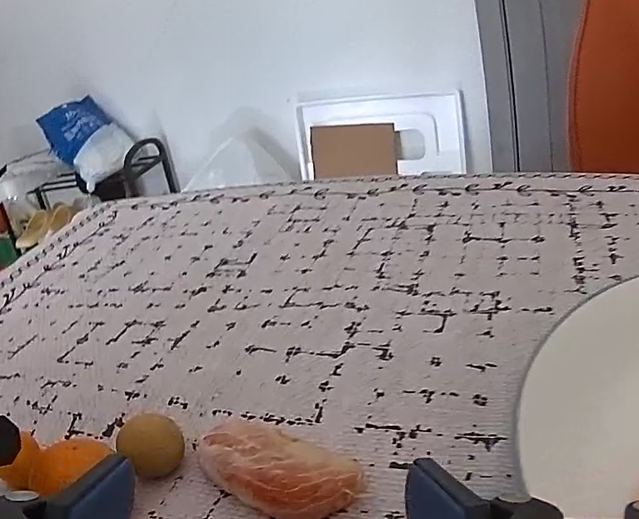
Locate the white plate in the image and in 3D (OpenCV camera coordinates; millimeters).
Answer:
[624,368], at (115, 38, 211)

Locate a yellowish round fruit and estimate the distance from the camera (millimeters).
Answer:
[150, 445], 223 millimeters

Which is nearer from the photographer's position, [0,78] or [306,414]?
[306,414]

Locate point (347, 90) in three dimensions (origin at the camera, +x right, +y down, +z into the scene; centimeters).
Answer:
(8.3, -47.0, 168.6)

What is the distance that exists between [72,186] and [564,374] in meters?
1.968

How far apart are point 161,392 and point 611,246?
0.251 m

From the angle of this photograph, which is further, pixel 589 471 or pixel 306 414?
pixel 306 414

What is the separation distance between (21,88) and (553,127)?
1.753 meters

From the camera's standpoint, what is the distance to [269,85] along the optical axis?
1745mm

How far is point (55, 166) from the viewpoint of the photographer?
1.893 metres

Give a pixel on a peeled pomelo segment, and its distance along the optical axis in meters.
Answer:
(281, 470), 0.200 meters

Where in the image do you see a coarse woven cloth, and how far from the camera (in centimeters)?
(333, 301), 32.2 centimeters

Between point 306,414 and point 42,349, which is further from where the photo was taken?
point 42,349

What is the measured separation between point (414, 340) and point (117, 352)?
152 mm

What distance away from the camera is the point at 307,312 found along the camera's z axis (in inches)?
12.42

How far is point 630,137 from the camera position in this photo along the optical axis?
0.578 metres

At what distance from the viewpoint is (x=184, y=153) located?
192.4 cm

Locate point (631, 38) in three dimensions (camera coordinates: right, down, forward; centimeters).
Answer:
(33.5, -24.1, 57.7)

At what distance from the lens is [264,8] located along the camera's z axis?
1.646 metres

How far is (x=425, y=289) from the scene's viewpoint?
0.322 meters

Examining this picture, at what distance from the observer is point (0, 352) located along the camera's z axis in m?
0.341
